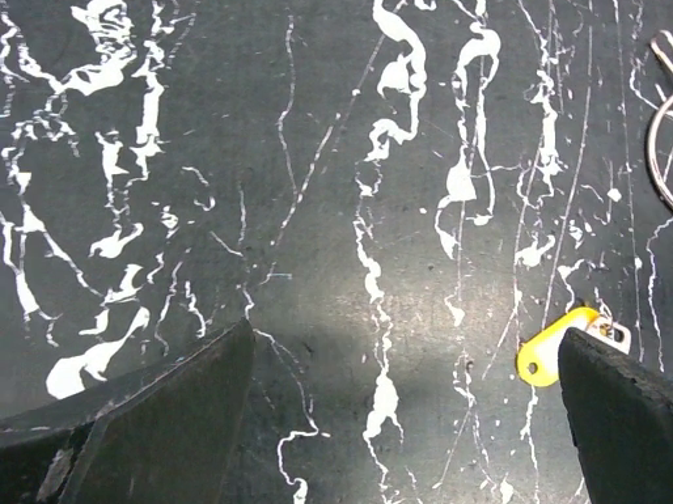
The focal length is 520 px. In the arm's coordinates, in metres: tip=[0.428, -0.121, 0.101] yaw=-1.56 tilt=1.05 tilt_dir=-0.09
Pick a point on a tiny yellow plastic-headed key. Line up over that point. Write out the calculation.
Tiny yellow plastic-headed key: at (537, 363)
Spot straight below the gripper: (375, 345)
Error right in the picture ≈ 0.075 m
Error up in the picture ≈ -0.008 m
Picture right, in the arm's axes = (cos(yaw), sin(yaw)) = (cos(-1.56), sin(-1.56)) = (0.011, -1.000)
Picture up, in the arm's axes = (-sin(yaw), cos(yaw)) = (1.000, 0.011)
Move = error right × picture right + error up × picture up = 0.075 × (0.011, -1.000) + (-0.008) × (1.000, 0.011) = (-0.007, -0.075) m
New position = tip + move = (0.428, -0.121) + (-0.007, -0.075) = (0.421, -0.196) m
Distance to move = √((-0.007)² + (-0.075)²) = 0.075 m
Lined up before the move (within 0.02 m)? 0.075 ≥ 0.02, so no
